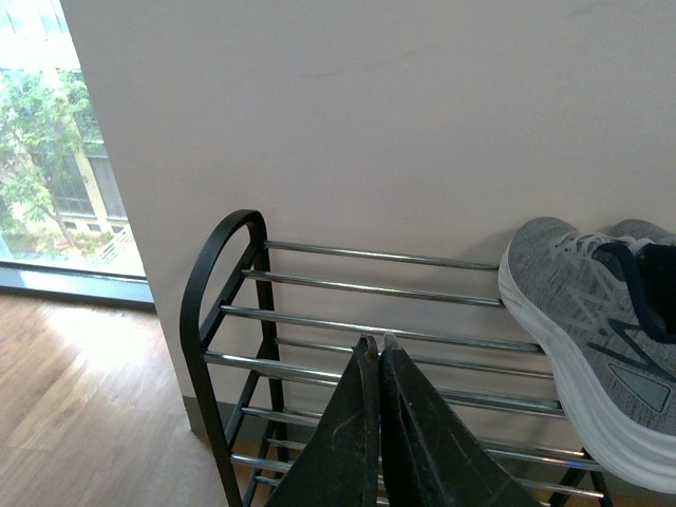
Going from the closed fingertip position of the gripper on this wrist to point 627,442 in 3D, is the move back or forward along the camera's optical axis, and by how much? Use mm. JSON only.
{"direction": "forward", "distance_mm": 148}

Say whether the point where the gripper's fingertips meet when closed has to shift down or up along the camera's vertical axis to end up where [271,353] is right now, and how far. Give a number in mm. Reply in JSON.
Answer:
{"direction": "down", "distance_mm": 106}

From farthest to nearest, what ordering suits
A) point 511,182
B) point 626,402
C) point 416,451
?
point 511,182
point 626,402
point 416,451

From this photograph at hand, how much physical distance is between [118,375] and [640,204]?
1.08 m

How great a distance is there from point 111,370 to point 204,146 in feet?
2.66

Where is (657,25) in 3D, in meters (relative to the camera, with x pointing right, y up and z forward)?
(0.260, 0.190, 0.340)

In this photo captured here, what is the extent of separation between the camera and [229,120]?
0.44 metres

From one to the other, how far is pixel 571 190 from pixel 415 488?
0.44 metres

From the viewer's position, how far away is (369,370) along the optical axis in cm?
8.3

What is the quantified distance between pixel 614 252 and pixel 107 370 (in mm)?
1097

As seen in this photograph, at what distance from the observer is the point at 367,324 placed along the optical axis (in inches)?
21.95

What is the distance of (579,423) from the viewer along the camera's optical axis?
28.2 cm

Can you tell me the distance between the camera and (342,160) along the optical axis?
44.3cm

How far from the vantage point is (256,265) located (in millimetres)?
478

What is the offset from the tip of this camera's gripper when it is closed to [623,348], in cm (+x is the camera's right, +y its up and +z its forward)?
(17.1, -3.4, 16.1)

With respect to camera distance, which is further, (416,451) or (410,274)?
(410,274)

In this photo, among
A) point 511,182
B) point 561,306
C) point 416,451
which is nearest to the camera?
point 416,451

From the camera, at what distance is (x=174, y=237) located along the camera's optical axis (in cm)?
53.4

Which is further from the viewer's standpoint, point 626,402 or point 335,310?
point 335,310

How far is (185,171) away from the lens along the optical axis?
47.9 centimetres

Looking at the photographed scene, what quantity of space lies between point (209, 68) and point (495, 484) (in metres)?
0.44

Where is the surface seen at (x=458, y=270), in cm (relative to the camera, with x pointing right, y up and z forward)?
(14.1, -1.3, 49.1)

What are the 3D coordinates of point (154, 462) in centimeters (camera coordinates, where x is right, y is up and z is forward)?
(-34.9, -38.6, 79.7)

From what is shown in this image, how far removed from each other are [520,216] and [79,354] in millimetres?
1110

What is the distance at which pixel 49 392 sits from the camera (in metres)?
0.96

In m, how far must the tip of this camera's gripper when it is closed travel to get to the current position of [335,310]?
0.46
